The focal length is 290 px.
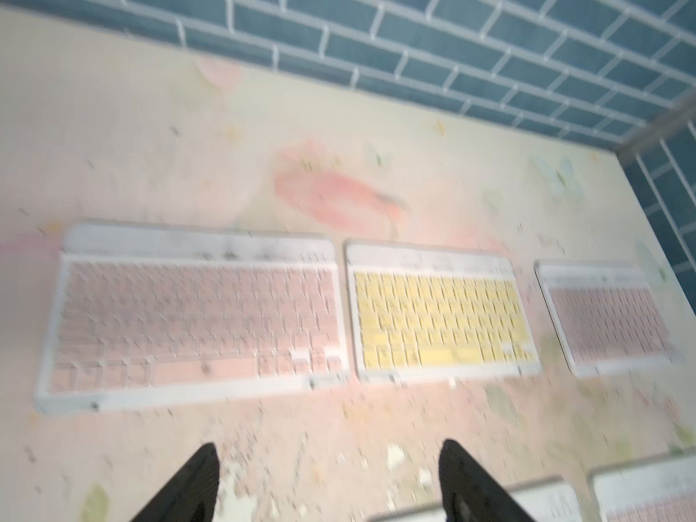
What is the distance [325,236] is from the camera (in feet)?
1.081

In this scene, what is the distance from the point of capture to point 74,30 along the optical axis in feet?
1.066

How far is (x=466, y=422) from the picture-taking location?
306 mm

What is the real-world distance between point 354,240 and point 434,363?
6.00 inches

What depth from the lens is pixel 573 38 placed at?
448 mm

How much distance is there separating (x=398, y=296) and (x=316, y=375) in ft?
0.402

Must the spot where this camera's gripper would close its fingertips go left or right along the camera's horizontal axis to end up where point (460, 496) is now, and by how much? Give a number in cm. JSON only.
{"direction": "right", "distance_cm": 3.5}

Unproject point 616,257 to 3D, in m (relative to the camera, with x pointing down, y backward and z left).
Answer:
(-0.005, -0.513, -0.445)

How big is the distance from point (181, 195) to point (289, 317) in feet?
0.527

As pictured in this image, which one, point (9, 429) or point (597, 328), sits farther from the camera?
point (597, 328)

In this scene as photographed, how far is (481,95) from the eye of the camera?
50.7cm

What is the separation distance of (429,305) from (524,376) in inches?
5.54

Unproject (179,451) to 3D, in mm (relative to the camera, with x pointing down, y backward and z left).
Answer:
(138, -213, 130)

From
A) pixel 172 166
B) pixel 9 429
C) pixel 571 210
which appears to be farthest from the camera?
pixel 571 210

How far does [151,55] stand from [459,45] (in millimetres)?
404

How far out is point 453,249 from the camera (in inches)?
15.24

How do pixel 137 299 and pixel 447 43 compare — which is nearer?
pixel 137 299

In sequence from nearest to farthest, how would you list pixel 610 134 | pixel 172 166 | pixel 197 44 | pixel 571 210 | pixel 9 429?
pixel 9 429
pixel 172 166
pixel 197 44
pixel 571 210
pixel 610 134

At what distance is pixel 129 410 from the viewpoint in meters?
0.211

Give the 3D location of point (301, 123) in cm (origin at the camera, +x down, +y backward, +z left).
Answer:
(-16.8, -38.7, 6.2)

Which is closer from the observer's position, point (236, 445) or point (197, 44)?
point (236, 445)

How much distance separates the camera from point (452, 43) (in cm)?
42.8

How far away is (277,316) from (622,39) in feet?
2.000

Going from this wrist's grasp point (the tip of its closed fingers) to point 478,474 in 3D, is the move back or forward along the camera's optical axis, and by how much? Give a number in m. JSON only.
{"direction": "back", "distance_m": 0.018}

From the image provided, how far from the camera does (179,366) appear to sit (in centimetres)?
23.3

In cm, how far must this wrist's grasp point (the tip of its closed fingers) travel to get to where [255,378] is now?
18.0

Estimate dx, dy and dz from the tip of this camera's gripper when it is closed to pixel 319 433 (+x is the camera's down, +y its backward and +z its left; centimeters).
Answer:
(8.9, -16.0, 2.1)
